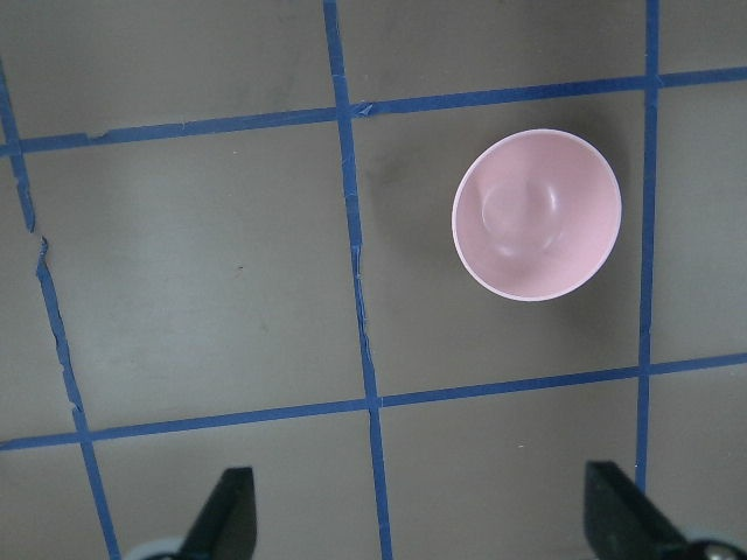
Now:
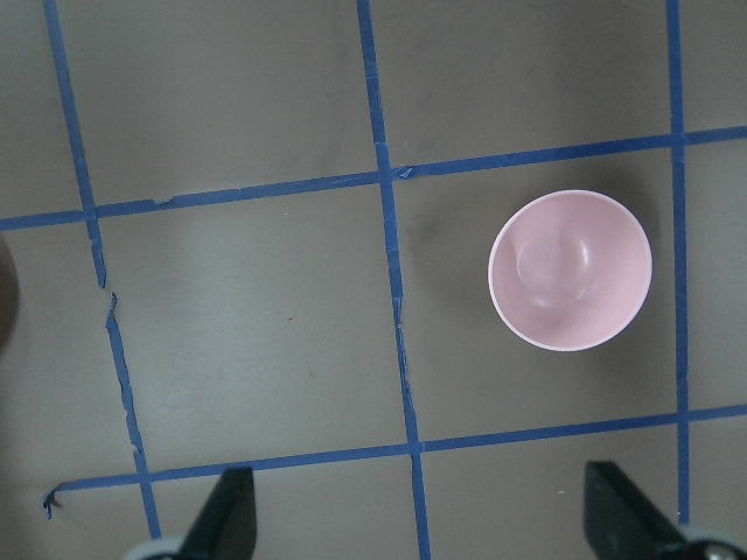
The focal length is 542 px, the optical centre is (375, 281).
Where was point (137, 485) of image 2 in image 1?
[77, 445]
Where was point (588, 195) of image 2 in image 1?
[559, 135]
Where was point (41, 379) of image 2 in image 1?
out of view
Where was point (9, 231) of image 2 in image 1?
out of view
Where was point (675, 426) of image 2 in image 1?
[636, 380]
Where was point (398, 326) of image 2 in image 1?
[357, 276]
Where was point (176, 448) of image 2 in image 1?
[119, 405]
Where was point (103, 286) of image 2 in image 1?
[32, 229]
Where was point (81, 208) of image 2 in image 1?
[4, 141]
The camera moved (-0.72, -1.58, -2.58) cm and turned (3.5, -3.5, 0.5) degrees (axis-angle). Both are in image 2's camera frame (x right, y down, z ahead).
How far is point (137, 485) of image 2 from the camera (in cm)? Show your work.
Match in image 1: (77, 445)
Lens distortion: small
Without the rotation = (77, 445) rotated by (-3.5, 3.5, -0.5) degrees = (115, 479)
Parallax in x = 115 − 137 = -22 px
Pixels from centre = 115 − 375 = -260 px
Depth = (focal length × move right − pixels from centre × move ahead) ÷ parallax = (542 × (-0.72) − (-260) × (-2.58)) ÷ (-22) = (-390.24 − 670.8) ÷ (-22) = -1061.04 ÷ (-22) = 48.2 cm
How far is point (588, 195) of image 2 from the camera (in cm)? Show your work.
Match in image 1: (559, 135)
Lens distortion: small
Without the rotation = (559, 135) rotated by (-3.5, 3.5, -0.5) degrees = (593, 165)
Parallax in y = 165 − 195 = -30 px
Pixels from centre = 165 − 281 = -116 px
Depth = (focal length × move down − pixels from centre × move ahead) ÷ parallax = (542 × (-1.58) − (-116) × (-2.58)) ÷ (-30) = (-856.36 − 299.28) ÷ (-30) = -1155.64 ÷ (-30) = 38.5 cm
